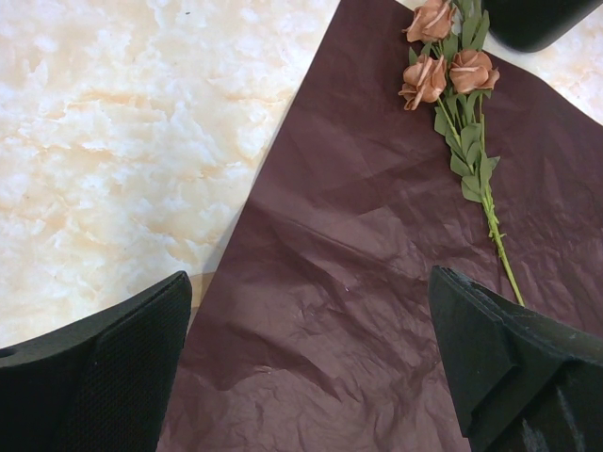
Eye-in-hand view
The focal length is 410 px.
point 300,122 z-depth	14.8 inches
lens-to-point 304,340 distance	13.4 inches
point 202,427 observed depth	12.1 inches
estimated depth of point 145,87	13.9 inches
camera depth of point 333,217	14.5 inches
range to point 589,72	18.3 inches
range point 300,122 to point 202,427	10.5 inches
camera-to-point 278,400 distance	12.9 inches
